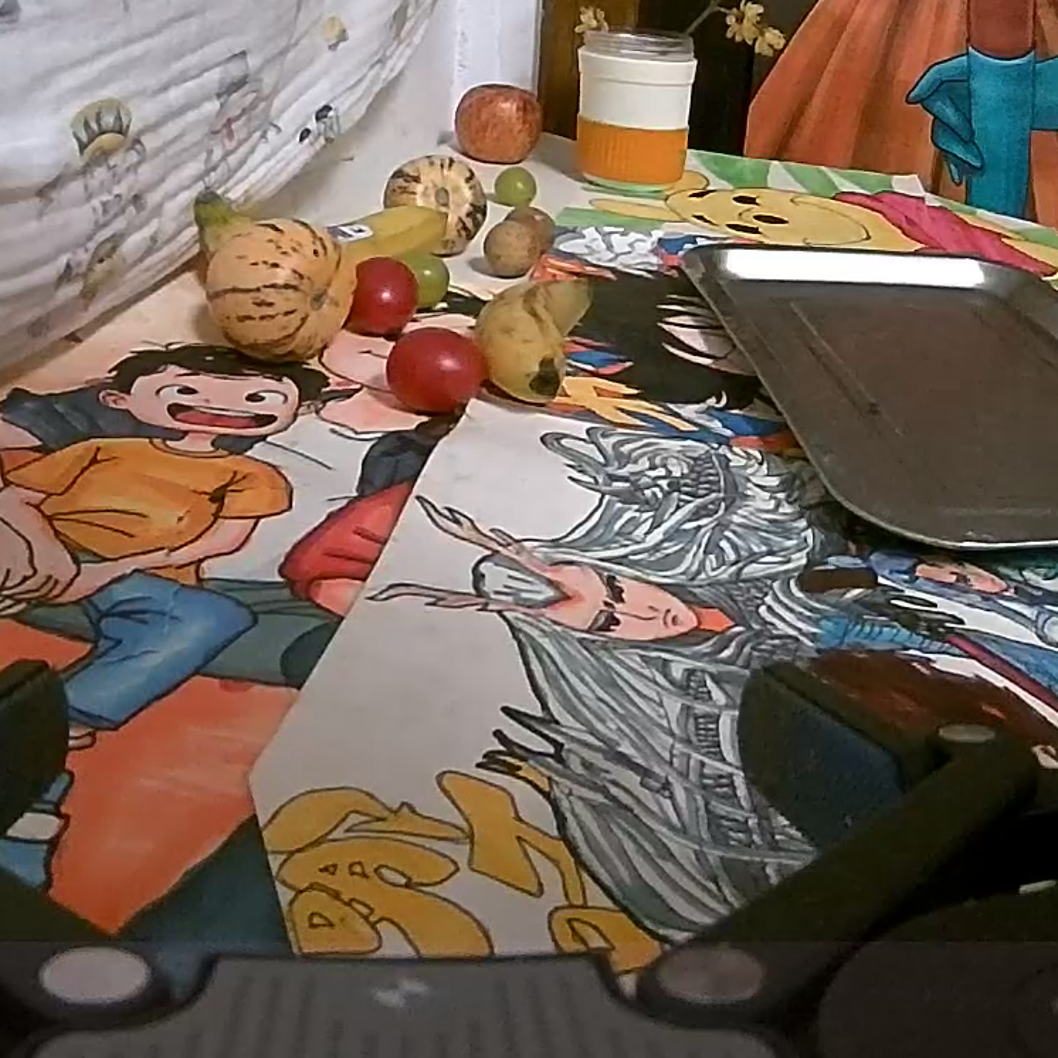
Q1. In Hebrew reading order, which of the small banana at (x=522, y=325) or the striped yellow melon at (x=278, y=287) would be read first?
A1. The small banana.

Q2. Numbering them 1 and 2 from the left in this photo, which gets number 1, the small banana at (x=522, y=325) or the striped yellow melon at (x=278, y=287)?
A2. The striped yellow melon.

